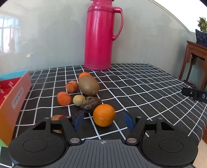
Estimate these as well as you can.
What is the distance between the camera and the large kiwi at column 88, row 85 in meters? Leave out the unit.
0.223
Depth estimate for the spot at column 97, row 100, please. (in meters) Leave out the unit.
0.175
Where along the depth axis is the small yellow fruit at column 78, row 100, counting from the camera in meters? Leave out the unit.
0.192
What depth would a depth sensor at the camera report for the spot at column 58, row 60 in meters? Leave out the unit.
0.448
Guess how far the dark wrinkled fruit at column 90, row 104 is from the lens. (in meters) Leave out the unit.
0.168
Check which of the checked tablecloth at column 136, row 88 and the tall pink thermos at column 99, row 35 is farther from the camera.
tall pink thermos
